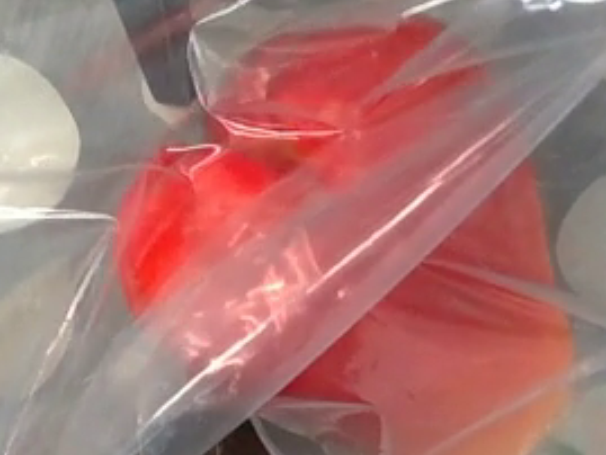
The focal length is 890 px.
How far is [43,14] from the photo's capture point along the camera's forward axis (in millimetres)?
165

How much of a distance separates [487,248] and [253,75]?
0.051 meters

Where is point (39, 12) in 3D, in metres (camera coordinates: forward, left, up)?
(0.165, 0.049, 0.040)

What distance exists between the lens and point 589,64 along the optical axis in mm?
156

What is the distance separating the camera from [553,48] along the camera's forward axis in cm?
15.5

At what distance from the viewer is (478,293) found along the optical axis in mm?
159

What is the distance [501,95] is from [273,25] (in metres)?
0.041

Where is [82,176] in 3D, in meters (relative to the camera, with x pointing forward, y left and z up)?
(0.165, 0.042, 0.010)

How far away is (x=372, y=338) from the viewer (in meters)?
0.158

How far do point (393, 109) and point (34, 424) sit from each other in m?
0.093

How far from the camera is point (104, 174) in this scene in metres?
0.165

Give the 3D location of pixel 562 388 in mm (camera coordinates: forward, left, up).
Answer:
(163, -46, -29)

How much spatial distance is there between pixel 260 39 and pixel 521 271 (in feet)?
0.202

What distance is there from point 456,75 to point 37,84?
7.6cm

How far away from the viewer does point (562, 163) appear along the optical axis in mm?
164

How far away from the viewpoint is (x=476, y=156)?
0.494 ft

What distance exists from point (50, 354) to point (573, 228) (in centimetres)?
10.1

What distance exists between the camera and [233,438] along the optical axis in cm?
11.9
